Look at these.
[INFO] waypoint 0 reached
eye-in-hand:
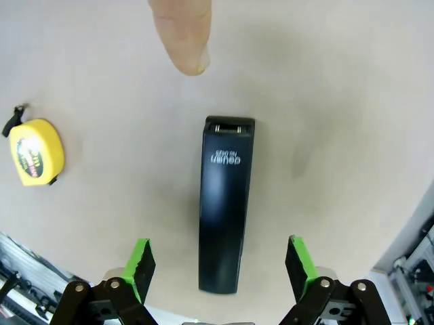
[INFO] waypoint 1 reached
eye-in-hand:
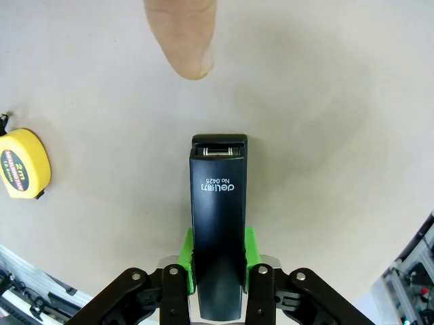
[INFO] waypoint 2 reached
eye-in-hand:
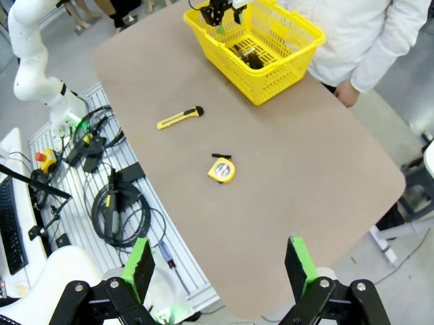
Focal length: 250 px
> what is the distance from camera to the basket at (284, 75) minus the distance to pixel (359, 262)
Approx. -70.4 cm.
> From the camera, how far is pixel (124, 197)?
Approx. 79.6 cm.
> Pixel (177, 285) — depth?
Approx. 67.7 cm.
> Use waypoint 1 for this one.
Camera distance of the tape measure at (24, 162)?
Approx. 14.7 cm.
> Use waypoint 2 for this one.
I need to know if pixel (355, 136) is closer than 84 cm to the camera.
Yes.
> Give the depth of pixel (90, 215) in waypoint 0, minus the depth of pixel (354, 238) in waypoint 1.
4.5 cm.
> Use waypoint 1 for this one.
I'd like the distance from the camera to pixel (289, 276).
Approx. 10.3 cm.
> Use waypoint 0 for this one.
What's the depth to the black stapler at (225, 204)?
Approx. 13.9 cm.
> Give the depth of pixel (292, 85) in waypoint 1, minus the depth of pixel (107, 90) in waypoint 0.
-3.4 cm.
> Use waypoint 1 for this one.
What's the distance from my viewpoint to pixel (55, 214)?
Approx. 19.6 cm.
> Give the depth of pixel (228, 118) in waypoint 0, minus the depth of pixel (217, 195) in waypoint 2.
-46.6 cm.
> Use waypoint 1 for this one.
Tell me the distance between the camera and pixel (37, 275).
Approx. 53.7 cm.
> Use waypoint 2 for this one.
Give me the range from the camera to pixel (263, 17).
Approx. 68.1 cm.
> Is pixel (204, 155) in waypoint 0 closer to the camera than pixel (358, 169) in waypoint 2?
Yes.
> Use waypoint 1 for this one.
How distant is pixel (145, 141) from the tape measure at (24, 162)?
Approx. 10.2 cm.
